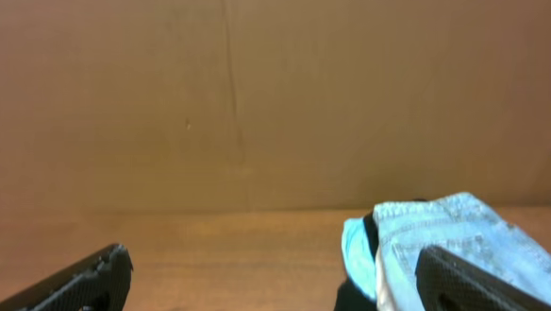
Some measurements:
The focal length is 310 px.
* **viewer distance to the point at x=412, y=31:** 20 in.
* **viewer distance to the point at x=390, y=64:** 21 in.
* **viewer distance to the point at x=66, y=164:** 27 in.
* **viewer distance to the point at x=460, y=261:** 3 in.
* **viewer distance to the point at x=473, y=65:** 20 in.
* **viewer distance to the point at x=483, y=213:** 19 in.
